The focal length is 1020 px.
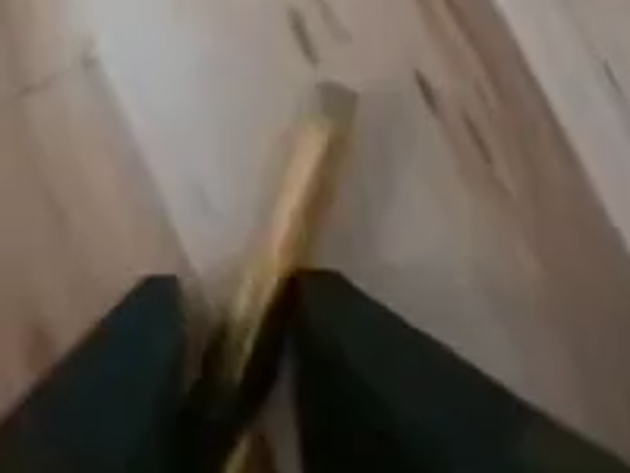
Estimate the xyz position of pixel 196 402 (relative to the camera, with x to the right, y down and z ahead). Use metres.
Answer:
(-0.011, 0.015, 0.095)

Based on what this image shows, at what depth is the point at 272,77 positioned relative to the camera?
9.7 cm

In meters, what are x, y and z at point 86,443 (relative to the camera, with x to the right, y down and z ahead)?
(-0.015, 0.014, 0.068)

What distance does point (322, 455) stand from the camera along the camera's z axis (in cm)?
9.4

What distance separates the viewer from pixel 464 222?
100 mm

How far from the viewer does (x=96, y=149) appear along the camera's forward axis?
9.4 centimetres

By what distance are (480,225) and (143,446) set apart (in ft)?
0.144

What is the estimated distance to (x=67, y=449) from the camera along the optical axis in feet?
0.219

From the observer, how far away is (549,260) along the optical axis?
10.1cm

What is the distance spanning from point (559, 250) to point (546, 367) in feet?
0.036

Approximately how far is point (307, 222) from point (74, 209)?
2.2 cm

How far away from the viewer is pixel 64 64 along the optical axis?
9.6 cm

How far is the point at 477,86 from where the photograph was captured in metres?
0.101

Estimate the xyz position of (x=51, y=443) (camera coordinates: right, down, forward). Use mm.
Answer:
(-18, 14, 67)

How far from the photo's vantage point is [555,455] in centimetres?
7.1
